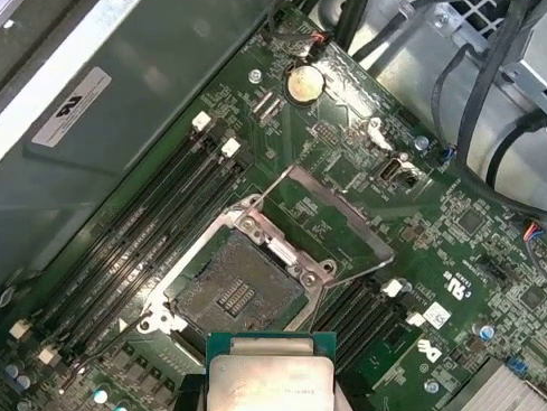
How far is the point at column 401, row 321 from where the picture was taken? 9.8 in
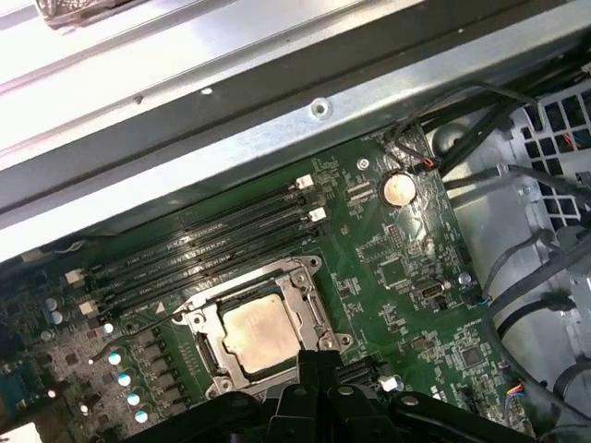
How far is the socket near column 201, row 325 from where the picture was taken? 9.2 in
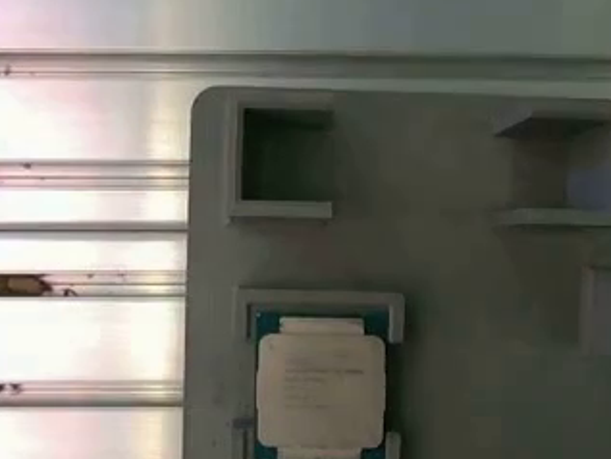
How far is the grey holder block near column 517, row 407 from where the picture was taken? 10.8 in
